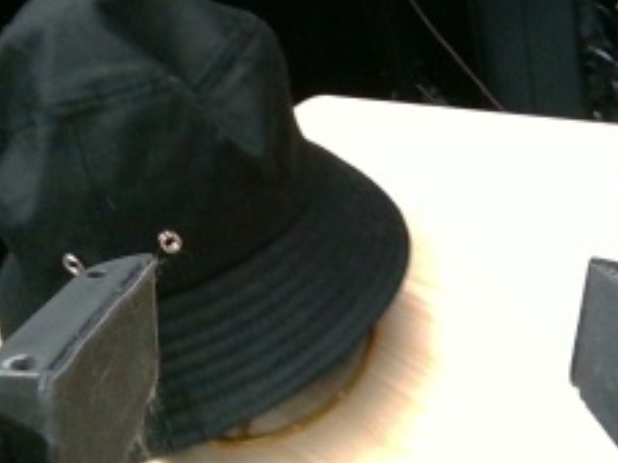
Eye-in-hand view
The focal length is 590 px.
lens-to-surface at x=562, y=88 distance (inches) ... 56.1
est. distance the surface at x=279, y=281 to the surface at x=562, y=88 (inches) ... 53.2
sensor-to-surface at x=344, y=140 distance (inches) ... 25.1
closest between the surface at x=559, y=85 and the surface at x=202, y=202 ... surface at x=202, y=202
